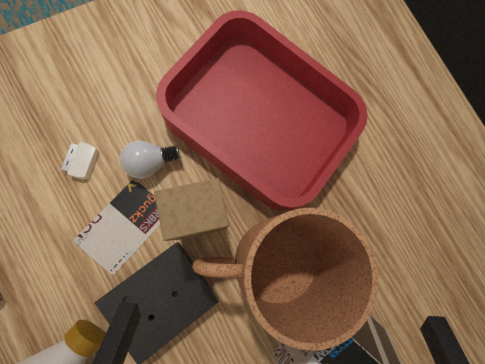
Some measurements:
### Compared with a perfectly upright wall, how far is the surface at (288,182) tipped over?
90°

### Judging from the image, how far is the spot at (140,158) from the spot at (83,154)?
6.9 cm

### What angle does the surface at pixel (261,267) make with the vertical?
90°

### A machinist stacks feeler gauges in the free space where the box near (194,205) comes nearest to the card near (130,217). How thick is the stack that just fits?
0.5 cm

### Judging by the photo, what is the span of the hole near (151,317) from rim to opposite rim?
0.6 cm

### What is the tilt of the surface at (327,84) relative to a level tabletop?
90°

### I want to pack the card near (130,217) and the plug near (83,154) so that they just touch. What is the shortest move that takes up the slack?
3.3 cm

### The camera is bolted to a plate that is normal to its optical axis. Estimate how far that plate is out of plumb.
79°

